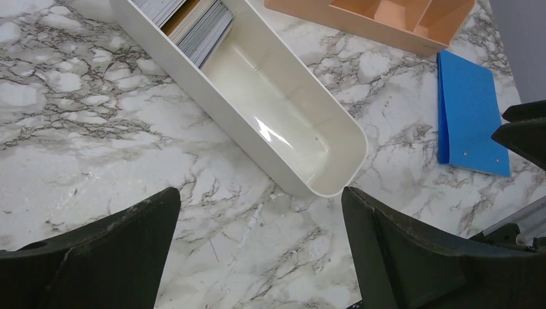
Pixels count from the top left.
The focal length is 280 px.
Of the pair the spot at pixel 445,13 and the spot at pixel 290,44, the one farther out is the spot at pixel 445,13.
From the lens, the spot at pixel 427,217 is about 455 mm away.
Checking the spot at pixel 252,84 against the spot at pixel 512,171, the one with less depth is the spot at pixel 252,84.
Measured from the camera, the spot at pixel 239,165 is 351 mm away.
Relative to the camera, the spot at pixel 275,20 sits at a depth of 400 mm.
